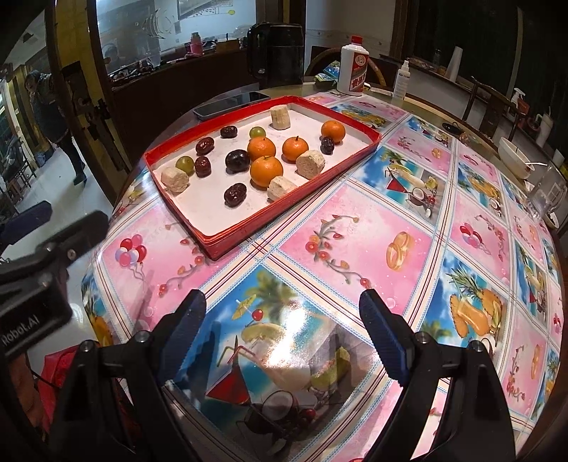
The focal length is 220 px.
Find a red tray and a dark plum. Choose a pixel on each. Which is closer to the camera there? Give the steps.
Red tray: at (249, 231), depth ≈ 19.3 cm
Dark plum: at (237, 160), depth ≈ 24.3 cm
Depths: 19.3 < 24.3
Closer: red tray
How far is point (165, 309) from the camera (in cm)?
15.8
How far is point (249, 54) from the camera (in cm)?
47.1
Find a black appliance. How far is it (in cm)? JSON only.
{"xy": [276, 53], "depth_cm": 49.4}
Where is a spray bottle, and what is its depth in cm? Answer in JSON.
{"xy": [400, 84], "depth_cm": 54.2}
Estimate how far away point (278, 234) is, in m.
0.21
